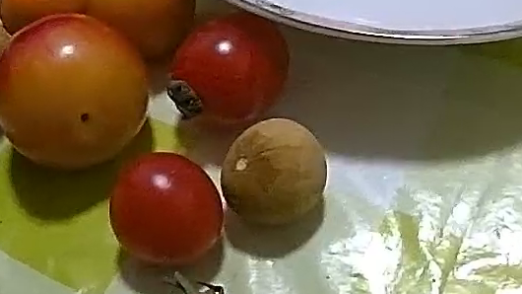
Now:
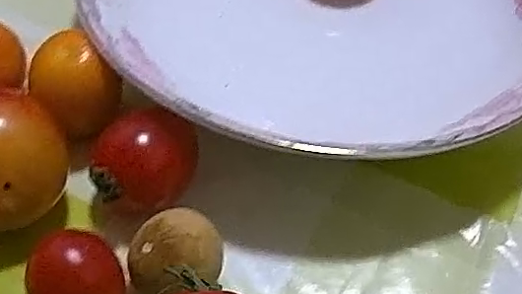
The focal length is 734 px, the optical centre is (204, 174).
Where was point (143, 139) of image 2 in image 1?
[224, 48]
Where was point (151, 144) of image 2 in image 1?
[234, 52]
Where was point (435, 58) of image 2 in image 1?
out of view
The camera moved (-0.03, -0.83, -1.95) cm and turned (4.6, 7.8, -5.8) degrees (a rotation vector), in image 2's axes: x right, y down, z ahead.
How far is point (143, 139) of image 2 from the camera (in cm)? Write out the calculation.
In image 1: (224, 48)
Lens distortion: small
With the camera's turn undone = (224, 48) rotated by (-4.6, -7.8, 5.8) degrees = (134, 105)
Parallax in y = 105 - 139 = -34 px
Pixels from centre = 105 - 174 = -69 px
Depth = (focal length * move down - pixels from centre * move ahead) / parallax = (734 * (-0.83) - (-69) * (-1.95)) / (-34) = (-609.22 - 134.55) / (-34) = -743.77 / (-34) = 21.9 cm
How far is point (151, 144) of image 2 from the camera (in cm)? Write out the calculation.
In image 1: (234, 52)
Lens distortion: small
With the camera's turn undone = (234, 52) rotated by (-4.6, -7.8, 5.8) degrees = (143, 110)
Parallax in y = 110 - 144 = -34 px
Pixels from centre = 110 - 174 = -64 px
Depth = (focal length * move down - pixels from centre * move ahead) / parallax = (734 * (-0.83) - (-64) * (-1.95)) / (-34) = (-609.22 - 124.8) / (-34) = -734.02 / (-34) = 21.6 cm
